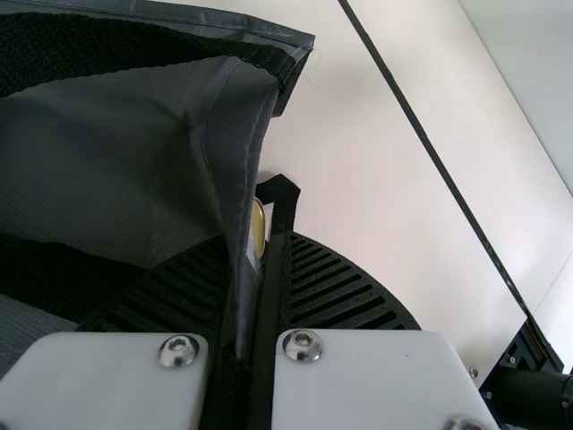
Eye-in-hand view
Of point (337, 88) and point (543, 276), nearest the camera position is point (337, 88).
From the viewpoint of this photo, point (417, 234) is four hundred fourteen millimetres away.
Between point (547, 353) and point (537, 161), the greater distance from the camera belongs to point (537, 161).
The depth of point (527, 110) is six hundred twenty-one millimetres.
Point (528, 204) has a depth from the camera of five hundred fifty-five millimetres.
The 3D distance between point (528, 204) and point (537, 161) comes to one hundred two millimetres.
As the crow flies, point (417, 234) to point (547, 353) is two hundred eighty-eight millimetres.
